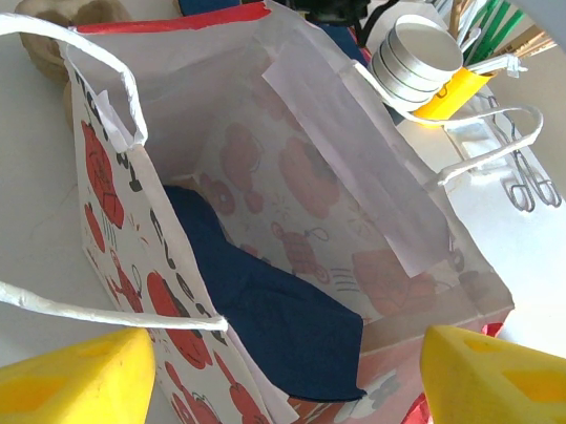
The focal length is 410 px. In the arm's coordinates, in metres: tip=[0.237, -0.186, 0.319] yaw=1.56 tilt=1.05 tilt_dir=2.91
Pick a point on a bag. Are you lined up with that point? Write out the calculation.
Bag: at (261, 117)
Where the gripper would land, going straight down: (155, 421)
Offset right in the picture: about 0.027 m
Offset up in the picture: about 0.179 m
Picture right, in the arm's axes = (cos(yaw), sin(yaw)) = (cos(1.56), sin(1.56)) = (0.011, 1.000)
Picture up, in the arm's axes = (-sin(yaw), cos(yaw)) = (-1.000, 0.011)
Move = offset right * picture right + offset up * picture up = 0.027 * (0.011, 1.000) + 0.179 * (-1.000, 0.011) = (-0.179, 0.029) m
Target = tip + move = (0.237, -0.186) + (-0.179, 0.029) = (0.058, -0.157) m
Length of the move = sqrt((-0.179)^2 + 0.029^2) = 0.181 m
Lined up (within 0.02 m)? 0.181 >= 0.02, so no
